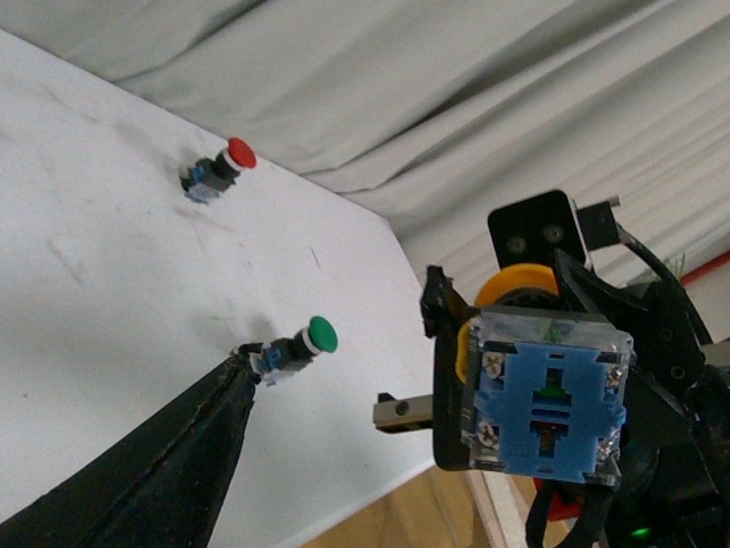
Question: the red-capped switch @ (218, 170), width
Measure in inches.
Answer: about 1.5in

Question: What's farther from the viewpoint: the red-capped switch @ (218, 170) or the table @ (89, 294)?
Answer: the red-capped switch

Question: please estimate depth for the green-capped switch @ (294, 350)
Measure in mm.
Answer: about 493mm

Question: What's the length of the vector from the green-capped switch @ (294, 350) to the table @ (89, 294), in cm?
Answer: about 17.6cm

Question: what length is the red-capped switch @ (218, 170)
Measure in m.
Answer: about 0.083m

